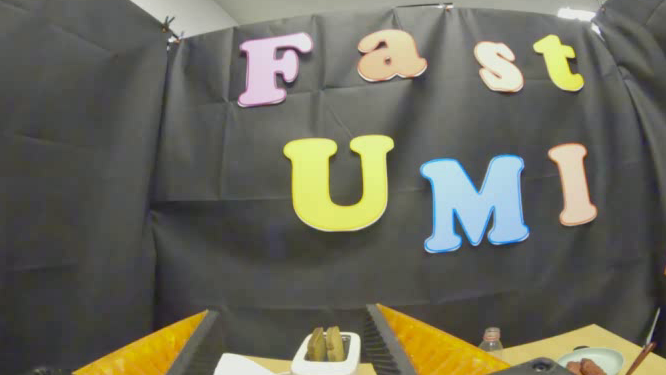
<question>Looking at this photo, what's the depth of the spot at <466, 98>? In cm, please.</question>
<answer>I'd say 84.7 centimetres.</answer>
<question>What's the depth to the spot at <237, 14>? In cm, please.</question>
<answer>The depth is 266.3 centimetres.</answer>
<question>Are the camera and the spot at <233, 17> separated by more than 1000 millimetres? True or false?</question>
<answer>True.</answer>
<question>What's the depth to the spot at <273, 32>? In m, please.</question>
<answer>Roughly 1.026 metres from the viewpoint.</answer>
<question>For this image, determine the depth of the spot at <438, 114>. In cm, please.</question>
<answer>It's 85.5 centimetres away.</answer>
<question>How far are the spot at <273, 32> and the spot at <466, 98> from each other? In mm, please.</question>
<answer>About 722 millimetres, straight-line.</answer>
